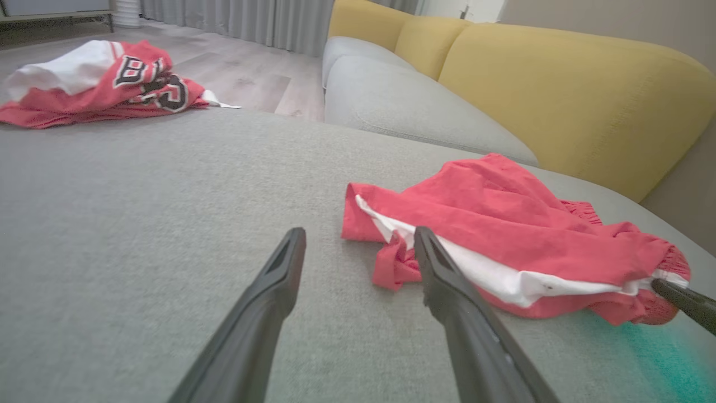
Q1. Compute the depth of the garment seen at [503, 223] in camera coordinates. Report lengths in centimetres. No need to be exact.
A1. 22 cm

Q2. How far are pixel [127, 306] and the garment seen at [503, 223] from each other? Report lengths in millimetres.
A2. 260 mm

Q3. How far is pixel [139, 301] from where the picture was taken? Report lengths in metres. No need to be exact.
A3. 0.15 m

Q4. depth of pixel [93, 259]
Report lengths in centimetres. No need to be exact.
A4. 16 cm

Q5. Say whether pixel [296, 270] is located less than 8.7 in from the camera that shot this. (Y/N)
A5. Y

